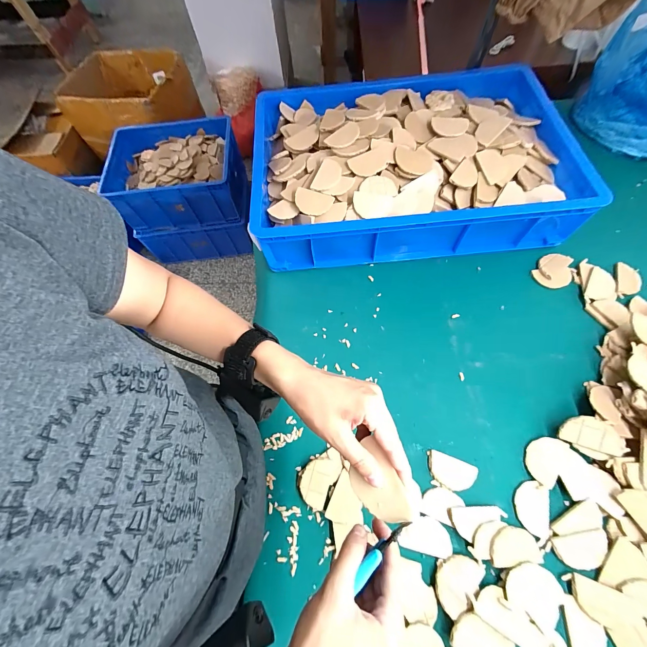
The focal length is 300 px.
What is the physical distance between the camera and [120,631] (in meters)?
0.147

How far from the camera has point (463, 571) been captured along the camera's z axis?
387mm

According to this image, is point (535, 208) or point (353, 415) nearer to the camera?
point (353, 415)

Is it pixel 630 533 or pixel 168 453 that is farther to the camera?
pixel 630 533

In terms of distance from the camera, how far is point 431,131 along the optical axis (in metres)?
0.586

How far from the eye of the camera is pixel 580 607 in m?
0.369

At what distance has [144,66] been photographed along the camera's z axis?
66.29 inches

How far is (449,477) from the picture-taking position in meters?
0.440

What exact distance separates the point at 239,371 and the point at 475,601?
412mm

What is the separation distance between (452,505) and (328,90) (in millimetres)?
845

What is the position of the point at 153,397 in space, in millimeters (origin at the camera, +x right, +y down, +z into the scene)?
(-107, 47, 187)

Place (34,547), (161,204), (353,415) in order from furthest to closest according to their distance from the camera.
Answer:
(161,204) → (353,415) → (34,547)

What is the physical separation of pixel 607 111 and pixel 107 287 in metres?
1.057

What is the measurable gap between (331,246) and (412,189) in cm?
17.5

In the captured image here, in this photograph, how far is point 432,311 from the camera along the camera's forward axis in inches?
21.85

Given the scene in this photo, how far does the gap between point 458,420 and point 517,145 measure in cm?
51.9

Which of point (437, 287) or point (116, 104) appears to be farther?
point (116, 104)

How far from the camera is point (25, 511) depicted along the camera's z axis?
0.127 metres

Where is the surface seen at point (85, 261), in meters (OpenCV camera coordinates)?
(-0.158, -0.041, 0.197)

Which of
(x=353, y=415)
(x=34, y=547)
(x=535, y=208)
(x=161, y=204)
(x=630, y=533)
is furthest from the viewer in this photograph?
(x=161, y=204)

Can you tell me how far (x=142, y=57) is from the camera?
1674mm

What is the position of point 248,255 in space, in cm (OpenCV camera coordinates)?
(-39.5, -36.1, 156.3)

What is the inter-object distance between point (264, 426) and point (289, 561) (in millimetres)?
185
